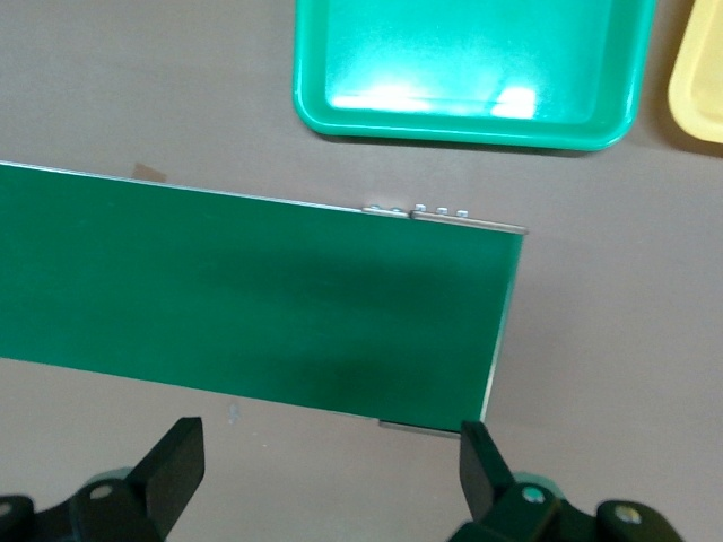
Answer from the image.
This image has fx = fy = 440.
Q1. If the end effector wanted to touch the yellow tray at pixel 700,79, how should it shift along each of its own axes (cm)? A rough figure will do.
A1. right by 26 cm, up by 18 cm, forward by 18 cm

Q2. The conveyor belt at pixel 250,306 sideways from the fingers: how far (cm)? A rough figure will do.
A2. left by 7 cm

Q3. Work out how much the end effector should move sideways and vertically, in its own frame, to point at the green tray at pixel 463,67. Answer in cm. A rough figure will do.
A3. right by 9 cm, up by 20 cm

